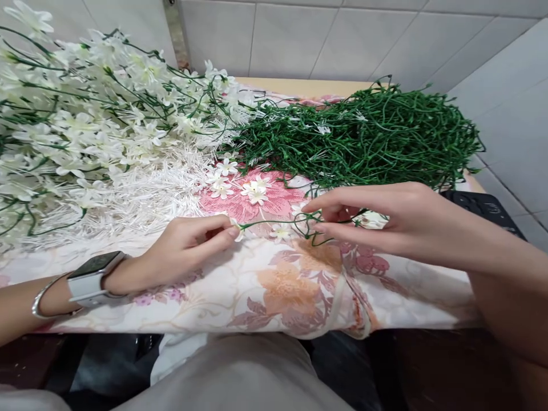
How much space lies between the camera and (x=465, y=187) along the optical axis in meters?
0.351

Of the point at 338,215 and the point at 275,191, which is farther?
the point at 275,191

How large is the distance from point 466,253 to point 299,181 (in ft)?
0.619

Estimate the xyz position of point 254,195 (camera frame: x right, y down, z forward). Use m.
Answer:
(-0.028, -0.018, 0.242)

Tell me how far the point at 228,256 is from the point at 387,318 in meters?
0.185

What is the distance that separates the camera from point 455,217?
129mm

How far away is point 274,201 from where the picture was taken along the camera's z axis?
0.255 m

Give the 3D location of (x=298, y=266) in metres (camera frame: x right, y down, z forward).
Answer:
(0.025, 0.094, 0.218)

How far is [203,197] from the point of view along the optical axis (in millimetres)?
233

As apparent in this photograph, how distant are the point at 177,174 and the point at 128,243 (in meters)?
0.126

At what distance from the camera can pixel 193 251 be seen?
0.138m

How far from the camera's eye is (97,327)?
0.142m

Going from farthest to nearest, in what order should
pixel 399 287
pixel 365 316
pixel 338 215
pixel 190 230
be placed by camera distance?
1. pixel 399 287
2. pixel 365 316
3. pixel 338 215
4. pixel 190 230

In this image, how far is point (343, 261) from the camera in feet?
0.760

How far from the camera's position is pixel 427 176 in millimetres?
286

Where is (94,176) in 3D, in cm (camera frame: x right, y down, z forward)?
(-20.3, -4.4, 16.6)

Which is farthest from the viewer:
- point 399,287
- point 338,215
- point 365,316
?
point 399,287

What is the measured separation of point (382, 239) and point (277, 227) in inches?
4.24

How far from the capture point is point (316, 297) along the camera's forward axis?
8.03 inches

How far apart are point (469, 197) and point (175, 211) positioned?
415 mm

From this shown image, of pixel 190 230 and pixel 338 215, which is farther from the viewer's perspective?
pixel 338 215

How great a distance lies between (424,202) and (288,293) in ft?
0.536
